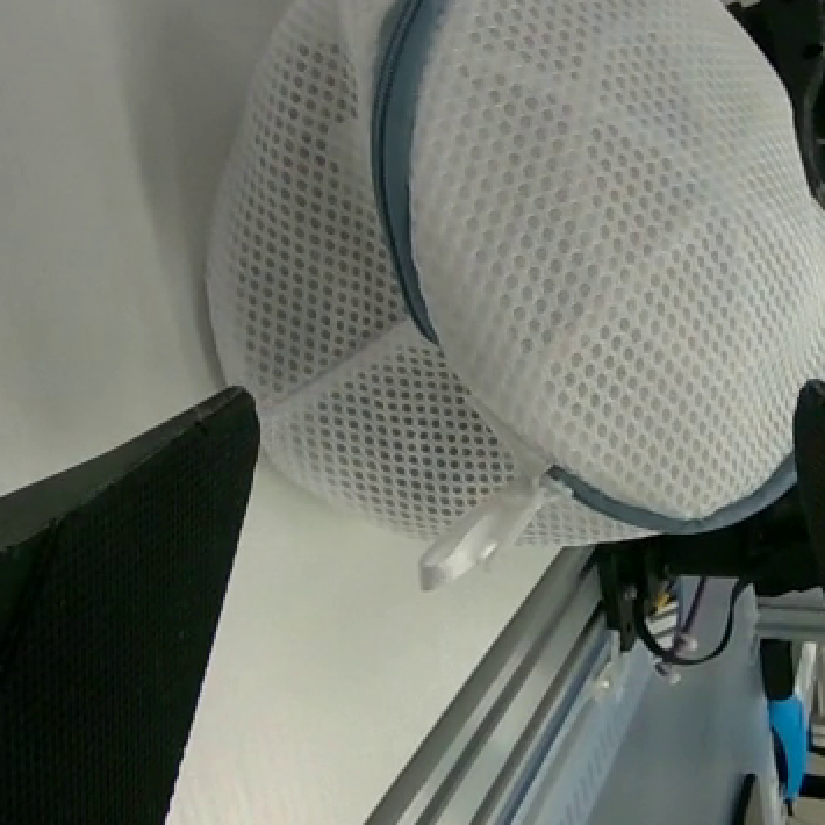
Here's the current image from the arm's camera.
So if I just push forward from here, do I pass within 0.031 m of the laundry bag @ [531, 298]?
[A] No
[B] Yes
[B]
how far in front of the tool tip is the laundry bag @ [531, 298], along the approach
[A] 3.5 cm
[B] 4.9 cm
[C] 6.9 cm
[A]
